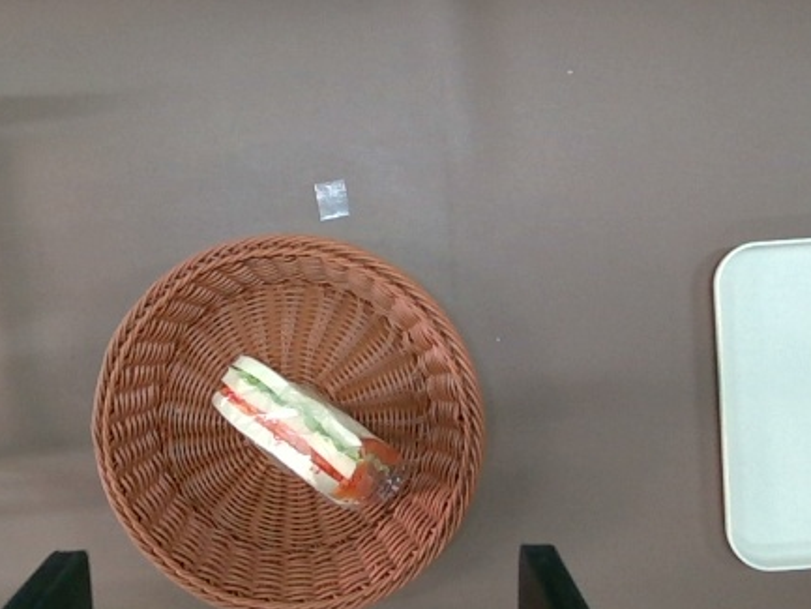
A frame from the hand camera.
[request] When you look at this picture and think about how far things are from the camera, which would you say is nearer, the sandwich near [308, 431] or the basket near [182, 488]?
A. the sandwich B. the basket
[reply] A
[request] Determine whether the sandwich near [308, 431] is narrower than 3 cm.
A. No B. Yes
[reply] A
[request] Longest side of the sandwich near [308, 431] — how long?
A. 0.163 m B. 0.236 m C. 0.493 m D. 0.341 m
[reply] A
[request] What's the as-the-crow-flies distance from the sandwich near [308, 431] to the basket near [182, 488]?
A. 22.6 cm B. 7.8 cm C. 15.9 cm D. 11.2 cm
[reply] C
